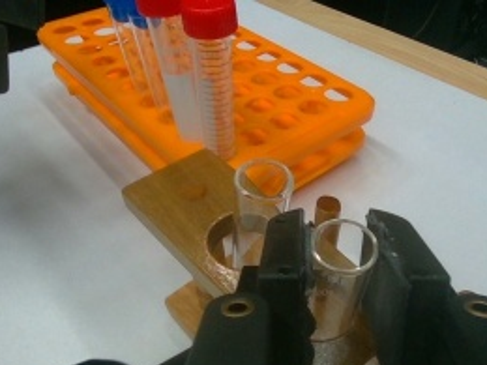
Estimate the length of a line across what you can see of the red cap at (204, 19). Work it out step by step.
Actual span ≈ 2.0 cm
Edge pixels: (182, 19), (236, 19)
Span in the image = 236 - 182 = 54 px
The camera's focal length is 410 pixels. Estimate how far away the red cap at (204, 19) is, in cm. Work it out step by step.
Distance = focal length · actual span / span in the image = 410 · 2.0 / 54 = 15.2 cm
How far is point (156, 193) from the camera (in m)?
0.135
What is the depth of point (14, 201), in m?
0.249
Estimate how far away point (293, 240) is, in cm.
8.4
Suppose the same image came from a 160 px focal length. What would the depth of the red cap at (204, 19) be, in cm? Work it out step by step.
Distance = focal length · actual span / span in the image = 160 · 2.0 / 54 = 5.9 cm
